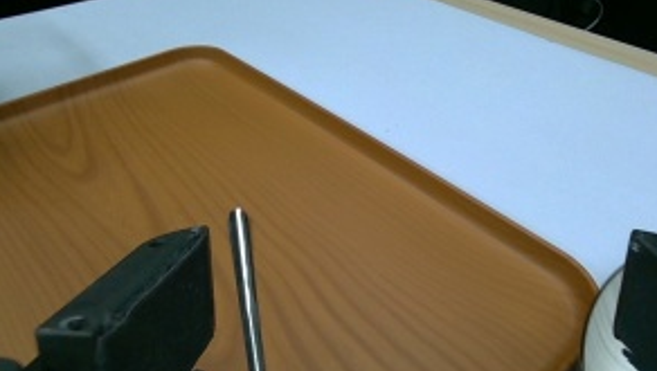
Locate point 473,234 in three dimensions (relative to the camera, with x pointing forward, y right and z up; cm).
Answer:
(25.0, 7.6, -2.6)

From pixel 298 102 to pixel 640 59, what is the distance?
33.3 cm

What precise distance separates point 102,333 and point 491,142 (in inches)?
11.68

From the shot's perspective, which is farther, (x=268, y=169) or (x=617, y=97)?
(x=617, y=97)

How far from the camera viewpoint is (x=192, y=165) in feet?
1.032

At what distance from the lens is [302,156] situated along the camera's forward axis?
314 mm

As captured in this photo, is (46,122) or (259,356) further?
(46,122)

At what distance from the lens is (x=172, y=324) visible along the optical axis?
78mm

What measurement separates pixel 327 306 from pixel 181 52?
291mm

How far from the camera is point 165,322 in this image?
0.075 metres

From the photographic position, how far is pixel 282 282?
235 millimetres

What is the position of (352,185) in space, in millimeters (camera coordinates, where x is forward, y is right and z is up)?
(288, 14, 0)

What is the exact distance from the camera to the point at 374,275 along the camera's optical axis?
0.234 meters

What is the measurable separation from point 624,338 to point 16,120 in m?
0.404

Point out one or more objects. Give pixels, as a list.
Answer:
- spoon handle [248, 324]

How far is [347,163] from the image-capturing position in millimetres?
305

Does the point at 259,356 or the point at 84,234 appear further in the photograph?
the point at 84,234

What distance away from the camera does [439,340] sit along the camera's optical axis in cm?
20.3
